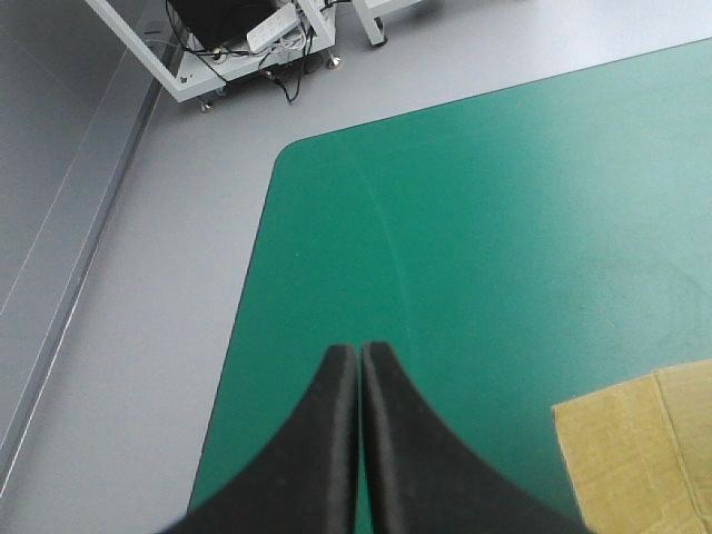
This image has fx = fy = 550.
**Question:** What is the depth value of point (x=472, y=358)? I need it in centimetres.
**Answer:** approximately 43.9 cm

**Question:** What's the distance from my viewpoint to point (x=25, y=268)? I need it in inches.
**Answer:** approximately 74.0 in

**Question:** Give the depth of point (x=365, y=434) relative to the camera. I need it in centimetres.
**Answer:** approximately 9.9 cm

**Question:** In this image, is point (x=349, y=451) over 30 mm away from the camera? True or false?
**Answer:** true

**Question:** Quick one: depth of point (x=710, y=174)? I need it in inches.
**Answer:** approximately 17.3 in

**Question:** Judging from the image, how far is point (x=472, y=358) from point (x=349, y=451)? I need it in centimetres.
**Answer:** approximately 37.2 cm

